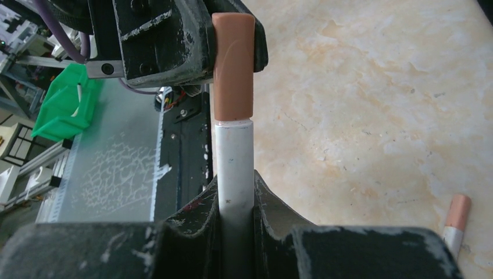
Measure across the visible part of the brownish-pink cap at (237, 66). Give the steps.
Actual span ~ 1.1 cm
Opposite edges: (214, 66), (253, 66)
Apparent span = 253 - 214 = 39 px
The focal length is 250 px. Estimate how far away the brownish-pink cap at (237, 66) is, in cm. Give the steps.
Distance = focal length * actual span / apparent span = 250 * 1.1 / 39 = 7.1 cm
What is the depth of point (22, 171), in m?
0.81
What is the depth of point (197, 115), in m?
0.47
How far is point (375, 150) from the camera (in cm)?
28.1
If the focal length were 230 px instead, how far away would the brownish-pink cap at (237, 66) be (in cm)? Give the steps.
Distance = focal length * actual span / apparent span = 230 * 1.1 / 39 = 6.5 cm
